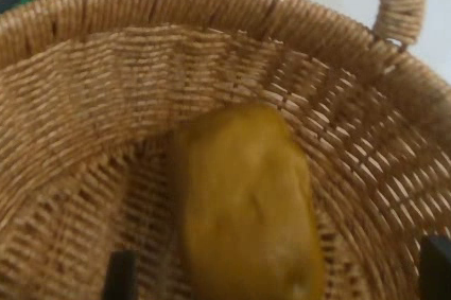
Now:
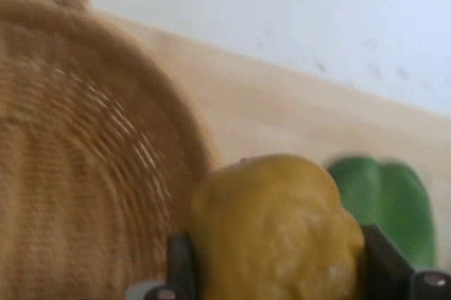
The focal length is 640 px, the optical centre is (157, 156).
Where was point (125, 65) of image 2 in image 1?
[433, 136]
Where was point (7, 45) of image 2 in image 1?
[270, 70]
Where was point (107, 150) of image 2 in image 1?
[361, 234]
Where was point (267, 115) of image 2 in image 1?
out of view
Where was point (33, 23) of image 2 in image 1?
[319, 52]
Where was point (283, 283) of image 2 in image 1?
out of view
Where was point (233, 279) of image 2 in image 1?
out of view
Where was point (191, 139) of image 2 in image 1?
out of view
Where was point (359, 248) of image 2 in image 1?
out of view
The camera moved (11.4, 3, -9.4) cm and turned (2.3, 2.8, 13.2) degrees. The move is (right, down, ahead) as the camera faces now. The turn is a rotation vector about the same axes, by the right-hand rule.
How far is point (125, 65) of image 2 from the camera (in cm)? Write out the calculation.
In image 1: (433, 136)
Lens distortion: small
Corrected for the turn = (433, 136) rotated by (-2.3, -2.8, -13.2) degrees = (388, 104)
Parallax in x = 388 - 125 = 263 px
Pixels from centre = 388 - 157 = 231 px
Depth = (focal length × move right - pixels from centre × move ahead) / parallax = (640 × 11.4 - 231 × (-9.4)) / 263 = (7296 - (-2171.4)) / 263 = 9467.4 / 263 = 36.0 cm
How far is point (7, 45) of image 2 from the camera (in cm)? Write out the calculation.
In image 1: (270, 70)
Lens distortion: small
Corrected for the turn = (270, 70) rotated by (-2.3, -2.8, -13.2) degrees = (218, 77)
Parallax in x = 218 - 7 = 211 px
Pixels from centre = 218 - 157 = 61 px
Depth = (focal length × move right - pixels from centre × move ahead) / parallax = (640 × 11.4 - 61 × (-9.4)) / 211 = (7296 - (-573.4)) / 211 = 7869.4 / 211 = 37.3 cm
